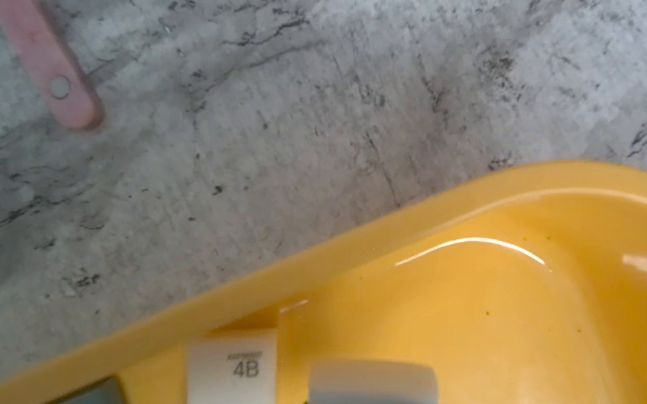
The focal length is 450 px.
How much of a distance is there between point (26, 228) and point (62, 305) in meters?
0.024

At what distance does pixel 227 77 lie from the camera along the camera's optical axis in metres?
0.134

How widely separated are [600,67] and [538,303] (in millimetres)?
71

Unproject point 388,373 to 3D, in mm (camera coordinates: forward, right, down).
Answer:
(82, 12, 29)

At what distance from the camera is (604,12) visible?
0.419ft

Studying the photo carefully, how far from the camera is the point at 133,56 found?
13.5 centimetres

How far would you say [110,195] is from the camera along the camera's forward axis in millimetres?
138

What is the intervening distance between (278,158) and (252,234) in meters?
0.023

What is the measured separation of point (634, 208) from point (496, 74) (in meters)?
0.067

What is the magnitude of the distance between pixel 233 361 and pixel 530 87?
11.5 cm

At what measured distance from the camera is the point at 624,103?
12.9 centimetres

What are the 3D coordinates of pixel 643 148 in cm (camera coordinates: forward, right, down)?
(13.0, 10.0, -1.6)

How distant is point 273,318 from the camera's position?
0.135m

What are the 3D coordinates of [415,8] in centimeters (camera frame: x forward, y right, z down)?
(13.0, 2.9, -5.5)

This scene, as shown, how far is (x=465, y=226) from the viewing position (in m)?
0.131

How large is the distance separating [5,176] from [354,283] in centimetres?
10.7

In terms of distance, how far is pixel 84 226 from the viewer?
0.139m

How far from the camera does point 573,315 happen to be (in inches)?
5.23
